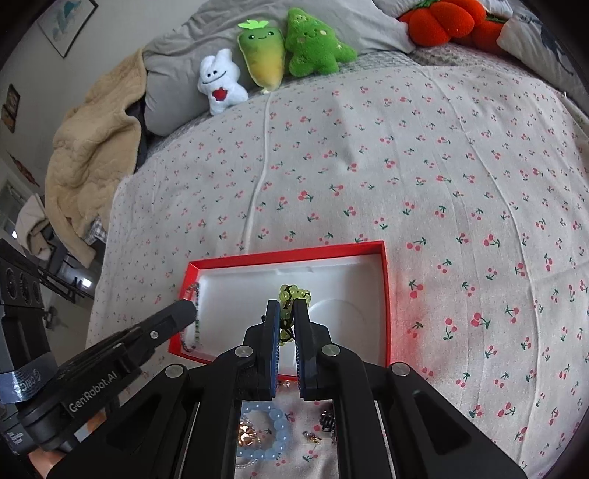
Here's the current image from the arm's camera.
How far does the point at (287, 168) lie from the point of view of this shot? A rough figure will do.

~30cm

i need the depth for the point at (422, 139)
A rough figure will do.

~23cm

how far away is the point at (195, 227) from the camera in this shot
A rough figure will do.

~32cm

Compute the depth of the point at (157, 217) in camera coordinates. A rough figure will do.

~40cm

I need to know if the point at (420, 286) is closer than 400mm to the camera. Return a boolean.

True

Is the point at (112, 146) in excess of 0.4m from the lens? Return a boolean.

True

